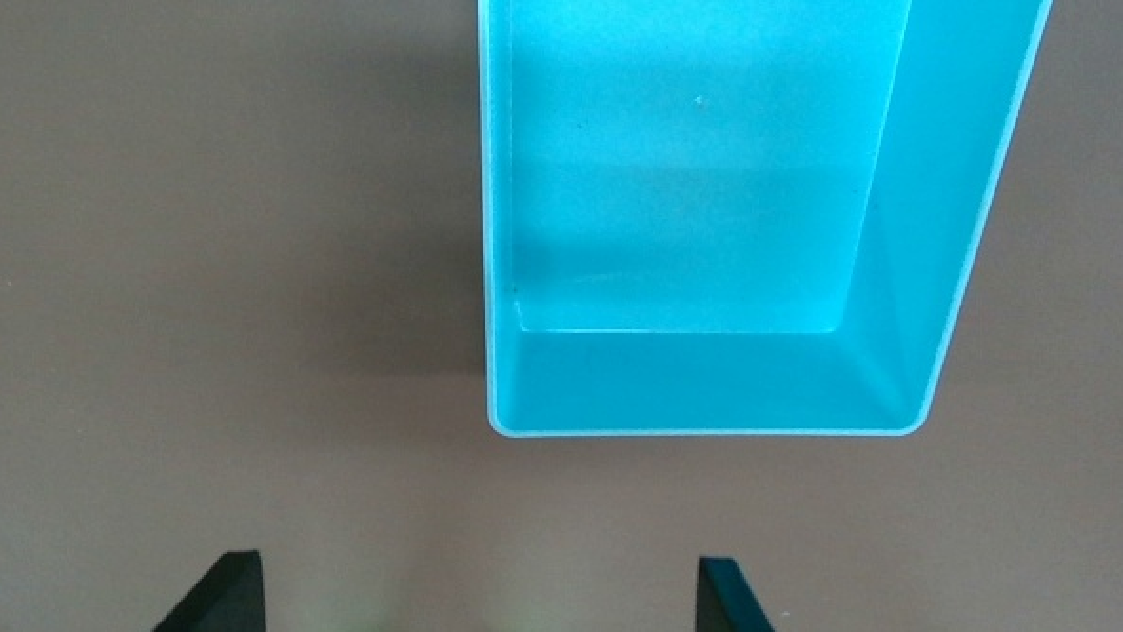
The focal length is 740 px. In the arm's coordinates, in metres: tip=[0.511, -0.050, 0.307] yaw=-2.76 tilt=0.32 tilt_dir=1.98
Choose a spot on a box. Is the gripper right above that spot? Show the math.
Box: pixel (912, 248)
Going straight down, the gripper lands at: (504, 238)
Offset right in the picture: about 0.221 m
Offset up in the picture: about -0.018 m
Picture right, in the arm's axes = (cos(yaw), sin(yaw)) = (cos(-2.76), sin(-2.76)) = (-0.928, -0.372)
Picture up, in the arm's axes = (-sin(yaw), cos(yaw)) = (0.372, -0.928)
Move = offset right * picture right + offset up * picture up = 0.221 * (-0.928, -0.372) + (-0.018) * (0.372, -0.928) = (-0.212, -0.066) m
Goal = tip + move = (0.511, -0.050) + (-0.212, -0.066) = (0.299, -0.116) m
Length of the move = sqrt((-0.212)^2 + (-0.066)^2) = 0.222 m
Lined up (within 0.02 m)? 0.222 >= 0.02, so no
